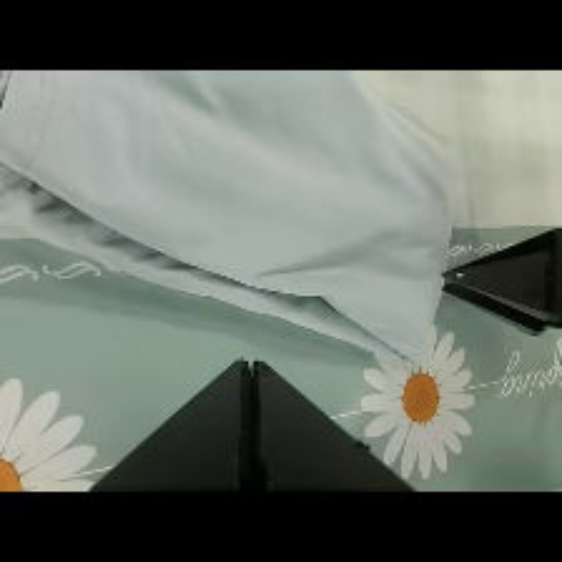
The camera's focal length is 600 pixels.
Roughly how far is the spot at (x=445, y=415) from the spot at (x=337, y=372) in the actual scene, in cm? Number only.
11
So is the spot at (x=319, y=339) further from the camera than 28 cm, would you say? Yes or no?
Yes
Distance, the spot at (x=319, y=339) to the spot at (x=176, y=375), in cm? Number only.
11
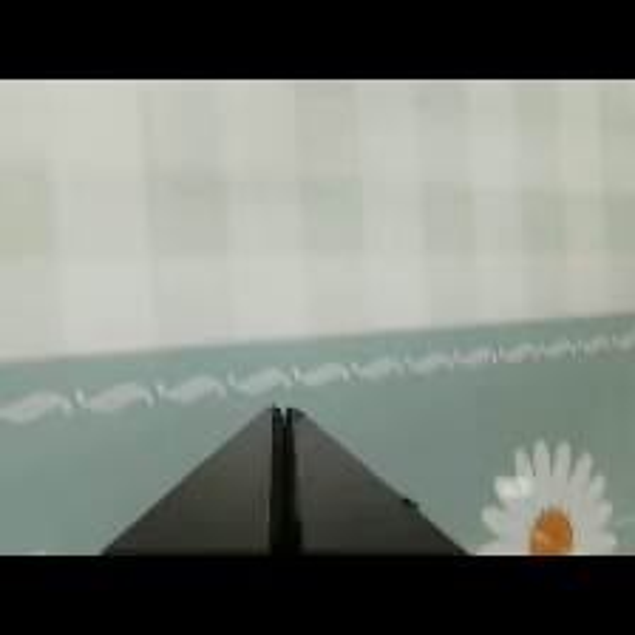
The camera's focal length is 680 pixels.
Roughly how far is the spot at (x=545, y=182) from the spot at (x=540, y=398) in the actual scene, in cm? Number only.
14
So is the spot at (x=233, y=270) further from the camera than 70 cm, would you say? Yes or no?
No
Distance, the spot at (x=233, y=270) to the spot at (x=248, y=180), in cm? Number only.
5
